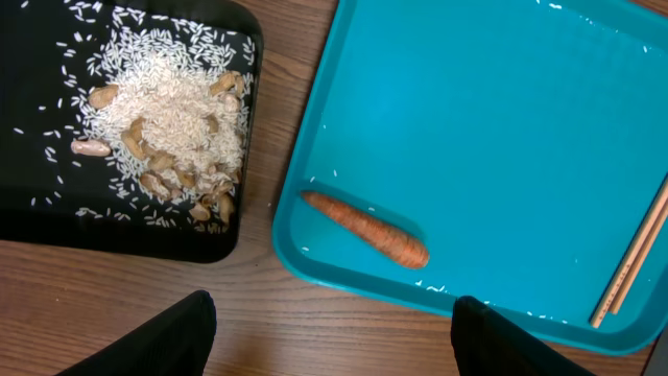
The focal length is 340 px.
In the photo, the black tray located at x=40, y=25 is found to the left of the gripper.
With respect to the fingers, the carrot is located on the right.
The TCP must translate sideways to align with the teal tray located at x=483, y=131, by 13.1 centimetres right.
